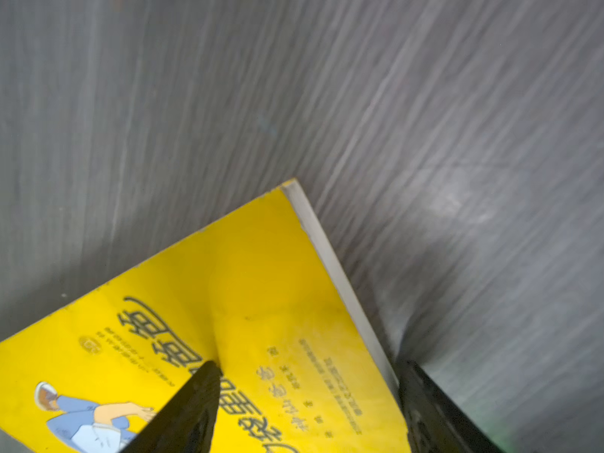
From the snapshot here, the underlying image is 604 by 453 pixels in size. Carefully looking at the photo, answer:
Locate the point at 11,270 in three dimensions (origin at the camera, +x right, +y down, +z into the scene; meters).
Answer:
(-0.140, 0.020, 0.127)

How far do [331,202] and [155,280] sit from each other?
0.202 feet

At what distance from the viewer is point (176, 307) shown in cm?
8.8

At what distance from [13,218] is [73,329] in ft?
0.181

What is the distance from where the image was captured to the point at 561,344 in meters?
0.076

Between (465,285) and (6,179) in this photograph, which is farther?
(6,179)

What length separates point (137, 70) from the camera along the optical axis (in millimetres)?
79

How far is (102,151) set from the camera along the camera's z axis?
0.300ft

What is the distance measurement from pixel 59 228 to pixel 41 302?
0.051 meters

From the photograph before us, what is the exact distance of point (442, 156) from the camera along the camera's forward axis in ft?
0.215

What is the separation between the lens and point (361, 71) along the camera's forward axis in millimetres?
64

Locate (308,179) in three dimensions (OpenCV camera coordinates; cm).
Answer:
(0.2, -1.3, 7.7)

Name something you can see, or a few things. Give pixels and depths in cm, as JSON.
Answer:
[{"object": "cover", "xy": [268, 293], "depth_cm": 7.8}]

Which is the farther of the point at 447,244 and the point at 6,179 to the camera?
the point at 6,179

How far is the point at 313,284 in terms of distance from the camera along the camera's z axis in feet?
0.240

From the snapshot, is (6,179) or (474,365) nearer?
(474,365)

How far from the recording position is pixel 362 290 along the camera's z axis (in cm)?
8.5

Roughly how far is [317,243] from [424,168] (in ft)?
0.113
